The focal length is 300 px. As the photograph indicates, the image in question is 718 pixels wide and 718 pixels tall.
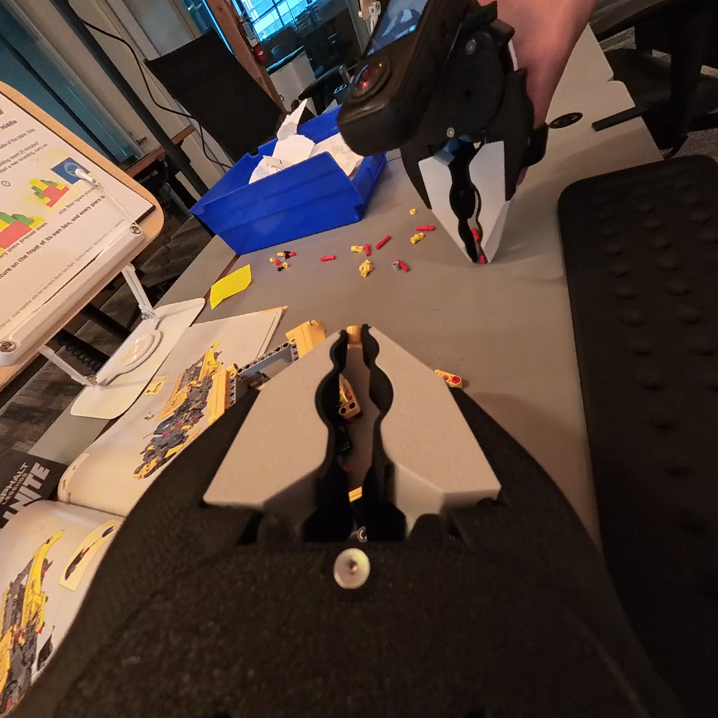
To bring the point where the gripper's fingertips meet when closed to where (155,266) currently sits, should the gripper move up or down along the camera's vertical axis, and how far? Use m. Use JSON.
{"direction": "up", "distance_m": 1.021}

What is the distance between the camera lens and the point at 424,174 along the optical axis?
9.57 inches

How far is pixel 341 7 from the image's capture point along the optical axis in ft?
15.563

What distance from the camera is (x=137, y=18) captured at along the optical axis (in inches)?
143.85

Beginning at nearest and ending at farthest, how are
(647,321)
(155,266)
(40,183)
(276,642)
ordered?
(276,642) < (647,321) < (40,183) < (155,266)

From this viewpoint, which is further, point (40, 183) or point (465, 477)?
point (40, 183)

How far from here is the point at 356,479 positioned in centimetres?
21.1

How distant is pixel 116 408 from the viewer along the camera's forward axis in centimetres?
40.9

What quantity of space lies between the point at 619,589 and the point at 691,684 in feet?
0.089

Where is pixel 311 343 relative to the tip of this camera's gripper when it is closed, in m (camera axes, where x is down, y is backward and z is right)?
(0.001, -0.093, -0.039)

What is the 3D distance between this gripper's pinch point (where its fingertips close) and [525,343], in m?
0.138

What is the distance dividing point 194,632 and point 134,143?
5.016 meters

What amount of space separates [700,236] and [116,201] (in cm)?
58.8

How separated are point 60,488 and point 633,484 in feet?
1.586

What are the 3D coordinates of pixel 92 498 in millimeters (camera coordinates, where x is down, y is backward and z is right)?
(134, -290, -256)

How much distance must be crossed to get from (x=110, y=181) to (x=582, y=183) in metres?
0.549

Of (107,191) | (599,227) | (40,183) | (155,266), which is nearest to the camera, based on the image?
(599,227)

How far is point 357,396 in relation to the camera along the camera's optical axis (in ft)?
0.834

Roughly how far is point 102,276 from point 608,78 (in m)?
0.693

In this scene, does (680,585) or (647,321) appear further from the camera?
(647,321)

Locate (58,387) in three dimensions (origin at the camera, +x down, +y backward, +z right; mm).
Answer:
(233, -2456, -2450)

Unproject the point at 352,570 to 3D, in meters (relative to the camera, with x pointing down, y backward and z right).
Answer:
(0.037, -0.052, -0.001)

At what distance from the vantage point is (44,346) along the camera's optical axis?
34.3cm

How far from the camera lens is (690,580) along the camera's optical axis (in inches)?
4.40

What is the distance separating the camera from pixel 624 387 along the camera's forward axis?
0.159 m

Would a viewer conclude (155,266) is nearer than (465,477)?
No

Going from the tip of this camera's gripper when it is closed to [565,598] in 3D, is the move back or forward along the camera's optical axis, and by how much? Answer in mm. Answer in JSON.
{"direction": "back", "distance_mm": 103}
